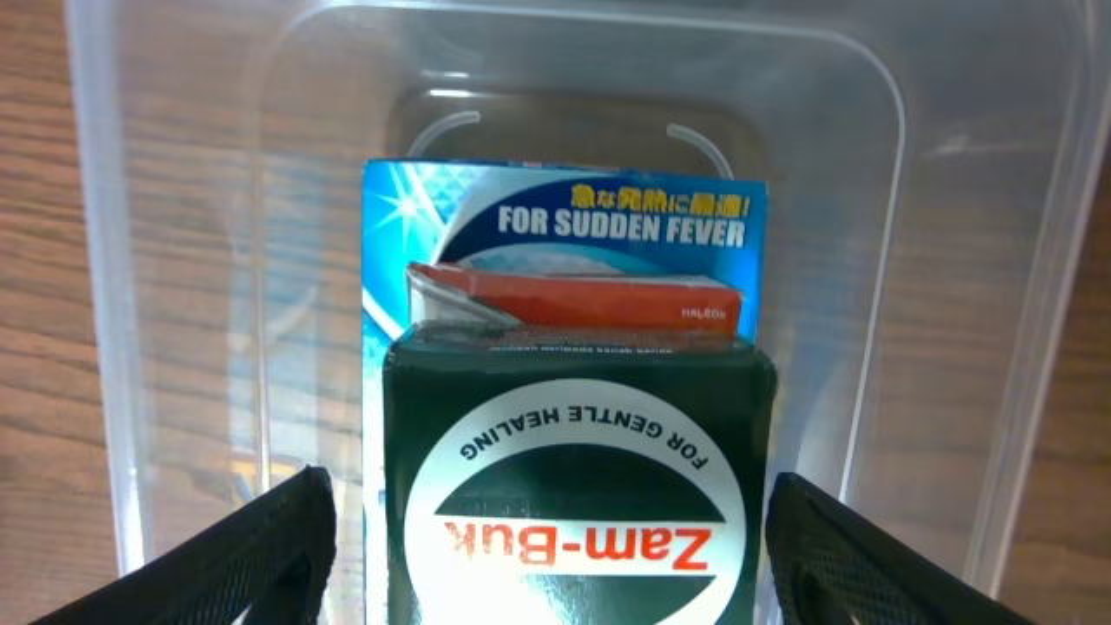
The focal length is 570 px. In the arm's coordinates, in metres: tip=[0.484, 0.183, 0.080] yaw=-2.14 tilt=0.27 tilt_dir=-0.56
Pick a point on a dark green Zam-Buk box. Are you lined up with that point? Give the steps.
Dark green Zam-Buk box: at (577, 436)
Where the gripper would land: (549, 517)
Gap right in the picture ≈ 0.004 m
Gap up in the picture ≈ 0.014 m
Picture right, in the arm's axes = (cos(yaw), sin(yaw)) = (cos(-2.14), sin(-2.14)) = (-0.539, -0.842)
Picture up, in the arm's axes = (-sin(yaw), cos(yaw)) = (0.842, -0.539)
Move = gap right * picture right + gap up * picture up = 0.004 * (-0.539, -0.842) + 0.014 * (0.842, -0.539) = (0.010, -0.011) m
Goal = tip + move = (0.484, 0.183) + (0.010, -0.011) = (0.494, 0.172) m
Length of the move = sqrt(0.010^2 + (-0.011)^2) = 0.015 m
Lined up (within 0.02 m)? 0.015 < 0.02, so yes
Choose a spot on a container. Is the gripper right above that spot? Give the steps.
Container: at (912, 111)
Where the gripper would land: (549, 517)
Gap right in the picture ≈ 0.106 m
Gap up in the picture ≈ 0.082 m
Picture right, in the arm's axes = (cos(yaw), sin(yaw)) = (cos(-2.14), sin(-2.14)) = (-0.539, -0.842)
Picture up, in the arm's axes = (-sin(yaw), cos(yaw)) = (0.842, -0.539)
Move = gap right * picture right + gap up * picture up = 0.106 * (-0.539, -0.842) + 0.082 * (0.842, -0.539) = (0.012, -0.133) m
Goal = tip + move = (0.484, 0.183) + (0.012, -0.133) = (0.496, 0.050) m
Length of the move = sqrt(0.012^2 + (-0.133)^2) = 0.134 m
Lined up (within 0.02 m)? 0.134 >= 0.02, so no
